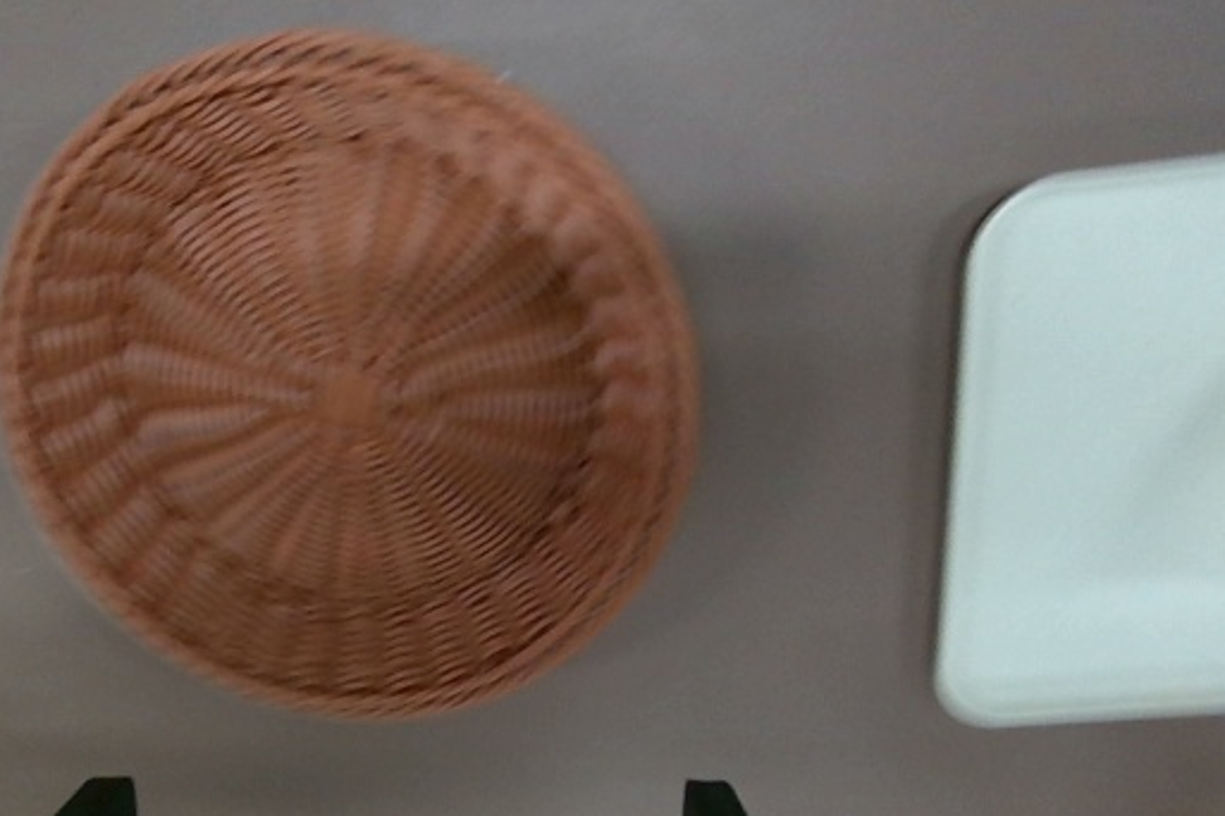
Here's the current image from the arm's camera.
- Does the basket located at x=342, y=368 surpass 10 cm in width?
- yes
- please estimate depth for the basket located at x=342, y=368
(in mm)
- 413 mm
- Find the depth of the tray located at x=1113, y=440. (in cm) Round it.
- 42 cm
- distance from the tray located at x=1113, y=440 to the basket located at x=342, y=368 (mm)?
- 350 mm
